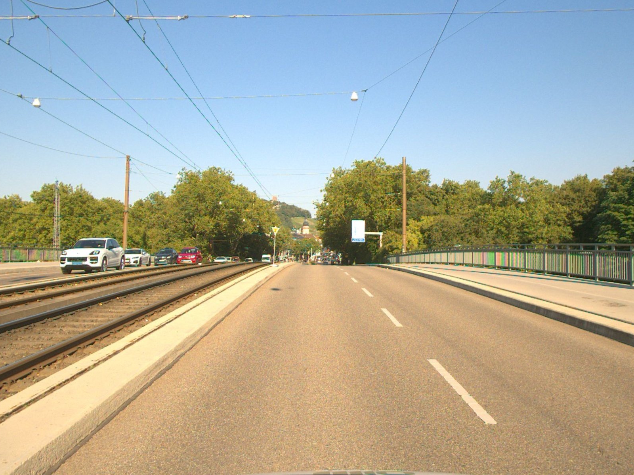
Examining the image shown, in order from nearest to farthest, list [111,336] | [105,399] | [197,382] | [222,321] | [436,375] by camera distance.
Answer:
[105,399], [197,382], [436,375], [111,336], [222,321]

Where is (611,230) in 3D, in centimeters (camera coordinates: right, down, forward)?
(2900, -61, 6240)

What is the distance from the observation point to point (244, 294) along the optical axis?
15.4m

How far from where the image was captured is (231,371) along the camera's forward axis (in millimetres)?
7346

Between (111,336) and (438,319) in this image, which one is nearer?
(111,336)

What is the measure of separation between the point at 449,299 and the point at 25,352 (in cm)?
1064

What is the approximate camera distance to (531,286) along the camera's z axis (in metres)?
17.8

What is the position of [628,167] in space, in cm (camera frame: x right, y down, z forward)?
(3754, -805, 7636)

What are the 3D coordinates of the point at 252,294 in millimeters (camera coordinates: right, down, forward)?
(-1676, 1410, 16694)

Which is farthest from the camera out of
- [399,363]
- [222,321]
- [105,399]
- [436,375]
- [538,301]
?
[538,301]

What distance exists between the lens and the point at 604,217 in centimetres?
7772

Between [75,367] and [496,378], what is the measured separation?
472 centimetres

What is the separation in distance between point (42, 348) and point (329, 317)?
5271mm

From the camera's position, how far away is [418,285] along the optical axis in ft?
68.7

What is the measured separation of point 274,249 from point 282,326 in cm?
2229

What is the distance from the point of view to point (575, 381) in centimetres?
696

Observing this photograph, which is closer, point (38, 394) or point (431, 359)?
point (38, 394)

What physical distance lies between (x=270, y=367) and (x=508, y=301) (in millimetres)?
9972

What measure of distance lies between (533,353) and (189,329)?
4.80 metres

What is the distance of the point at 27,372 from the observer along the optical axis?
6.91m

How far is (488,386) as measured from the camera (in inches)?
264

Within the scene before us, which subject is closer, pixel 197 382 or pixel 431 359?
pixel 197 382

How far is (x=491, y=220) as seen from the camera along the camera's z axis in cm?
7739
